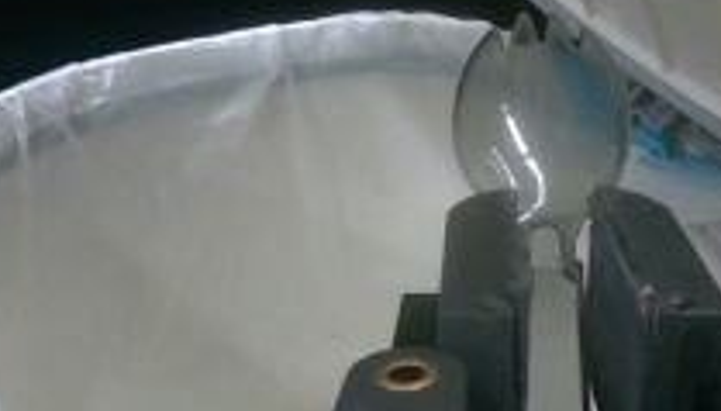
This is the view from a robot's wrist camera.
How far would I have to move to get from point x=326, y=347 to the thin white bag at x=98, y=264 in a straight line? Tell me briefly. Around 12.0 cm, point to point.
How far would I have to move to get from point x=288, y=188 to point x=443, y=32 in a straight line? Tell me briefly. Around 7.9 cm, point to point.
How far would I have to move to get from point x=177, y=295 to point x=646, y=160 in a straight line? Tell me briefly. Around 17.2 cm, point to point.
How far would I have to move to get from point x=377, y=267 to point x=660, y=319 in a straight line? Tell me briefly. Around 26.0 cm, point to point.
Give the depth of point x=288, y=188 relative to the camera. Answer in a sentence. The depth is 27.9 cm.
Tell me the distance from the viewpoint to the thin white bag at x=98, y=264. Answer in a sentence. Its depth is about 25.2 cm.
Camera-to-point x=660, y=319 range? Tell me briefly. Looks like 6.9 cm.
